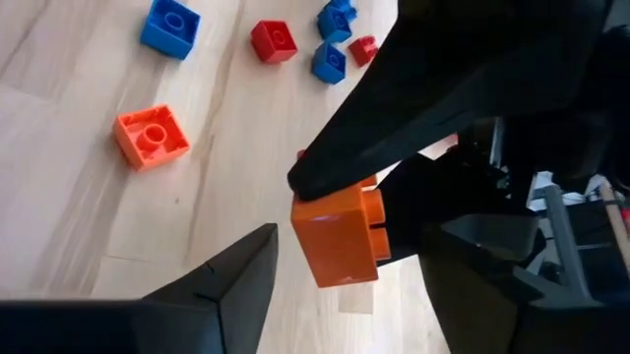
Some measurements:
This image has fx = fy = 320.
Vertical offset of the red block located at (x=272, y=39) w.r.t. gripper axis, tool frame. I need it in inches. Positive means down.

-2.8

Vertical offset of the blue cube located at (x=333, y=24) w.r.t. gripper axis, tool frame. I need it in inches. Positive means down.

-3.7

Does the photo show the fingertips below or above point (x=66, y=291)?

above

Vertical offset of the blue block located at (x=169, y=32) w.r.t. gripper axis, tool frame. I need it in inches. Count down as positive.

-2.9

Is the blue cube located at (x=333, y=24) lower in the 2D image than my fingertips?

no

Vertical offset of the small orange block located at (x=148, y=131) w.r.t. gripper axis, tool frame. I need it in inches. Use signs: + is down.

-0.6

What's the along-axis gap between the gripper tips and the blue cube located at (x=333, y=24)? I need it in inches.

12.2

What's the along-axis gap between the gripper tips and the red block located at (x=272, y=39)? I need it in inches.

8.7

